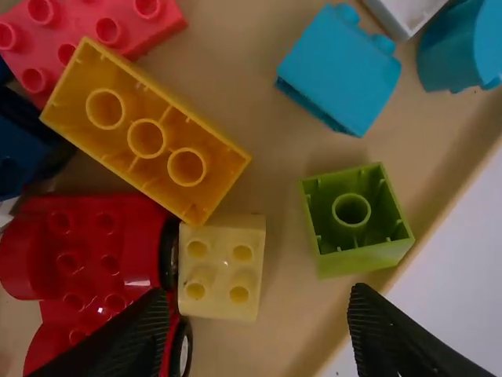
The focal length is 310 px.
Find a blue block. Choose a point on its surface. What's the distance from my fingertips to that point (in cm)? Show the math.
Where the fingertips would meet: at (259, 302), depth: about 9.5 cm
Blue block: at (341, 71), depth: about 9.3 cm
Ahead = object depth - fingertip depth = 9.3 - 9.5 = -0.2 cm
Right of the fingertips: about 2.5 cm
Down from the fingertips: about -7.1 cm
Total distance = sqrt(ahead^2 + right^2 + down^2) = sqrt((-0.2)^2 + 2.5^2 + (-7.1)^2) = 7.5 cm
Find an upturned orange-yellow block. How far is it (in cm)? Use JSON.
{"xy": [150, 129], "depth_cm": 10.5}
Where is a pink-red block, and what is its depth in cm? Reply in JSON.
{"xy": [95, 32], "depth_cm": 10.3}
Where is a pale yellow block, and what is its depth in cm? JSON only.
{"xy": [221, 271], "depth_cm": 11.7}
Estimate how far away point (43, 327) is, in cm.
12.3
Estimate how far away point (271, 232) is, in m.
0.135
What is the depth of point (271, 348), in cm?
14.9
